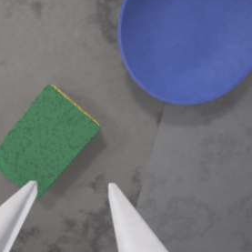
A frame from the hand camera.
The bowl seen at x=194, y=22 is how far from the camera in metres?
~0.222 meters.

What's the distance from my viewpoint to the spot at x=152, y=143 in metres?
~0.243 meters.

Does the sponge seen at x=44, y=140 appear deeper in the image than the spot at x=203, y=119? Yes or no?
No.

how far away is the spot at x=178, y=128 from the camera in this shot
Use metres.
~0.246 meters.

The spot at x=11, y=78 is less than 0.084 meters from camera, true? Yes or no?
No.

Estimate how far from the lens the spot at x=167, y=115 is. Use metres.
~0.240 meters.

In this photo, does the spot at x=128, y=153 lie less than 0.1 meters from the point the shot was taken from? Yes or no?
No.

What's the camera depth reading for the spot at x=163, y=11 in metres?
~0.214 meters.

